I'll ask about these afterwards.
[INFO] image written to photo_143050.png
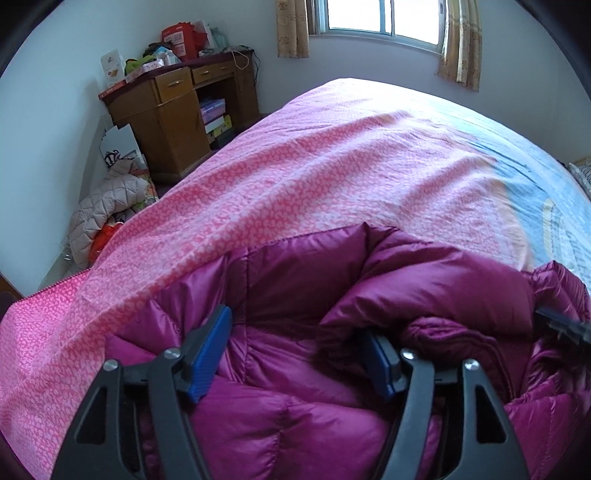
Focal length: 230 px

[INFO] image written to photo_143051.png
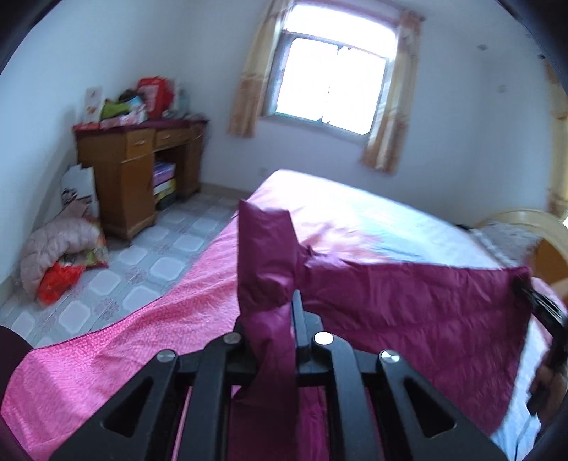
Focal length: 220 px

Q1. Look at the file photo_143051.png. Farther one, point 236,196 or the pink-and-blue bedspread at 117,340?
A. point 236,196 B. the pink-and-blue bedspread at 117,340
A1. A

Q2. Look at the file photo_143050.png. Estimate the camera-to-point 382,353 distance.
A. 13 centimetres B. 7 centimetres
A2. B

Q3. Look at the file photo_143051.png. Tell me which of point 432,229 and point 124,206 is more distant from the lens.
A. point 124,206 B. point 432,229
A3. A

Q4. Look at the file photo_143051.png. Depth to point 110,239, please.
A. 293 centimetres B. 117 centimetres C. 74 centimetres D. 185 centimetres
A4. B

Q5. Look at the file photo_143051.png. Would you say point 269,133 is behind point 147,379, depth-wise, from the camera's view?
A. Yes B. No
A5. A

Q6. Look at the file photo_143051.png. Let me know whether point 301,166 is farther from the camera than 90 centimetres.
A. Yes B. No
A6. A

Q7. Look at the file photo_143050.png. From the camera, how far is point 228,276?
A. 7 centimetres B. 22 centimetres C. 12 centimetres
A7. C

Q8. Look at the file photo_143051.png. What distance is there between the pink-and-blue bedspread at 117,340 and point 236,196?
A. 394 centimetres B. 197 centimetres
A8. B

